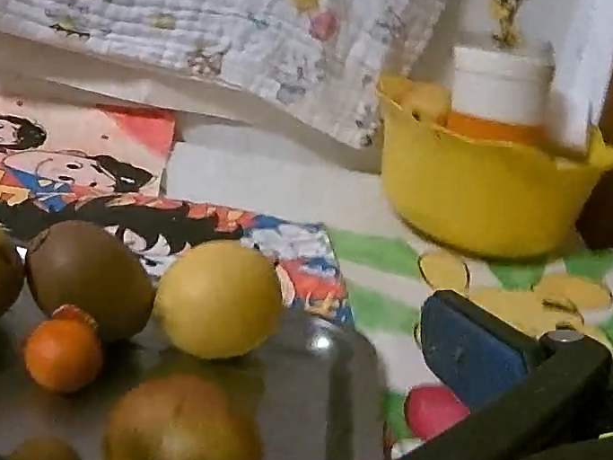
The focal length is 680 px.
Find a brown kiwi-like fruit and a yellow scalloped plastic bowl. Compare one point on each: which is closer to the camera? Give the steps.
Brown kiwi-like fruit: at (79, 263), depth ≈ 29.5 cm
Yellow scalloped plastic bowl: at (488, 199), depth ≈ 44.7 cm
Depths: 29.5 < 44.7
Answer: brown kiwi-like fruit
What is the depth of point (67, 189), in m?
0.489
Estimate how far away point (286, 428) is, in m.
0.273
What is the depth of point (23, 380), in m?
0.276
